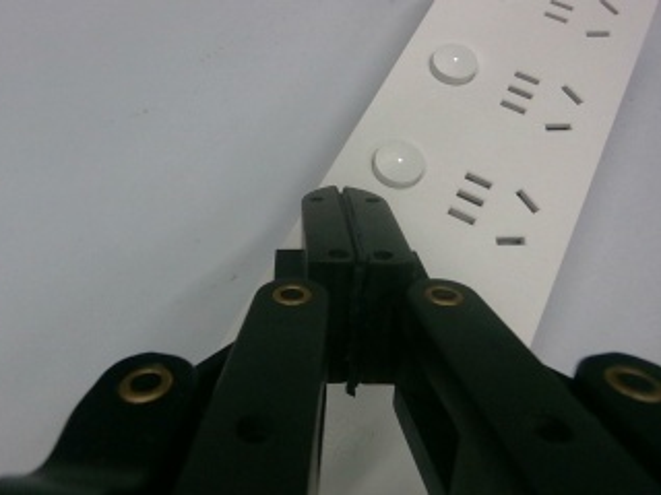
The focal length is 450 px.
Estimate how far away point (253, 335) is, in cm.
6.6
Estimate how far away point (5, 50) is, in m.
0.193
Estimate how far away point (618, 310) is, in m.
0.146
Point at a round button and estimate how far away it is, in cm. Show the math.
Pixel: (397, 163)
Edge pixels: (380, 146), (416, 182)
Span in pixels = √((416 − 380)² + (182 − 146)²) = 51 px
Actual span ≈ 1.5 cm
Distance from the camera = focal length × actual span / span in pixels = 450 × 1.5 / 51 = 13.2 cm
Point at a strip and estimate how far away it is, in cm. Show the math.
Pixel: (511, 133)
Edge pixels: (379, 93), (594, 172)
Span in pixels = √((594 − 379)² + (172 − 93)²) = 229 px
Actual span ≈ 6.8 cm
Distance from the camera = focal length × actual span / span in pixels = 450 × 6.8 / 229 = 13.4 cm
